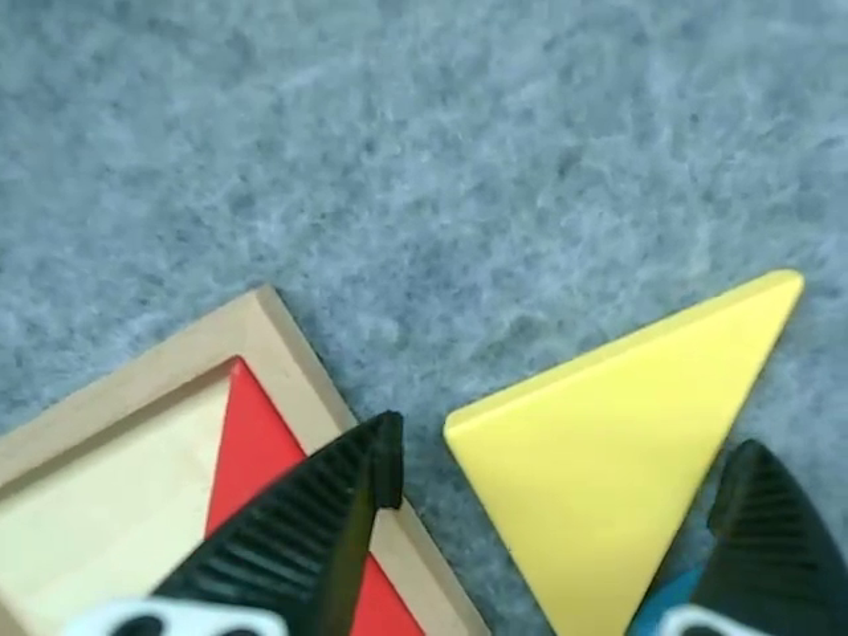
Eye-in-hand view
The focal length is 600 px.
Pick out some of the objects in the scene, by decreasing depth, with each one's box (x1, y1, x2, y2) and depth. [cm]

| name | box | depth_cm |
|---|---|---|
| wooden puzzle tray | [0, 286, 489, 636] | 13.7 |
| blue object | [627, 567, 704, 636] | 12.2 |
| red triangle block | [205, 359, 424, 636] | 12.1 |
| yellow triangle block | [445, 270, 803, 636] | 11.4 |

